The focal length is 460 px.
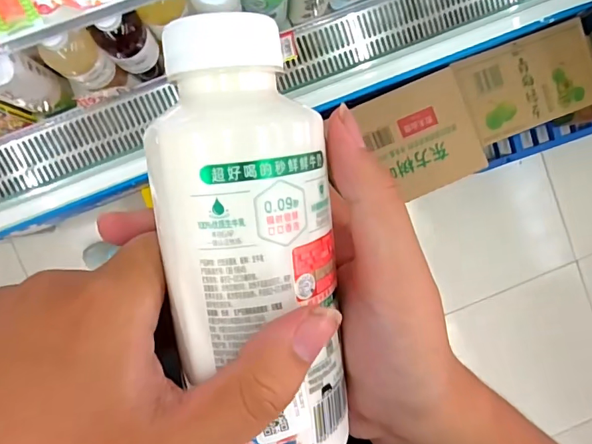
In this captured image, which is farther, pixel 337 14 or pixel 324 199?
pixel 337 14

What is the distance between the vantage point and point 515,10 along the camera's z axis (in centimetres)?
95.7

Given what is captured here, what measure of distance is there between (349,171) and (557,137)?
1.304 metres

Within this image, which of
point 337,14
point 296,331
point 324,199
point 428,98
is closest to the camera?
point 296,331

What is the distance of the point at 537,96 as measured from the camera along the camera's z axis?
3.342 feet

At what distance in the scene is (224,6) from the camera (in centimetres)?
72.8

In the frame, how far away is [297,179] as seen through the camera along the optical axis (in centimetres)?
14.8

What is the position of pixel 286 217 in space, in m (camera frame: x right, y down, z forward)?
(-0.003, -0.001, 0.147)

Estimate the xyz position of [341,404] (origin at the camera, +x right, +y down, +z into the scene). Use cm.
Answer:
(1.8, 7.0, 17.6)

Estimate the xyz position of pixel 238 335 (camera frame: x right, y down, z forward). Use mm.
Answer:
(-18, 37, 152)

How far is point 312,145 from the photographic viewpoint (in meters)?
0.163

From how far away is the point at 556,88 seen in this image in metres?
1.015

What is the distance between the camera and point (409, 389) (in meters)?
0.165

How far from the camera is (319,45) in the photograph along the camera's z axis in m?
0.921

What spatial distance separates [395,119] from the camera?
97.8cm

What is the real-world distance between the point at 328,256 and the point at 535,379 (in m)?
1.741

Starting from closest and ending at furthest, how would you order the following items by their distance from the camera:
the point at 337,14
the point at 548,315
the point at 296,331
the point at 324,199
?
the point at 296,331 → the point at 324,199 → the point at 337,14 → the point at 548,315

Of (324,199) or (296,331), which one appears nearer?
(296,331)

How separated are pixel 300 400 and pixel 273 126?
0.094m

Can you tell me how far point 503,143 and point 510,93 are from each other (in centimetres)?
25.5

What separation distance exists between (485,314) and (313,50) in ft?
3.859

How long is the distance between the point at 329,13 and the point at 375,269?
2.726 feet

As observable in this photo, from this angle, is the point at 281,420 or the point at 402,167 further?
the point at 402,167
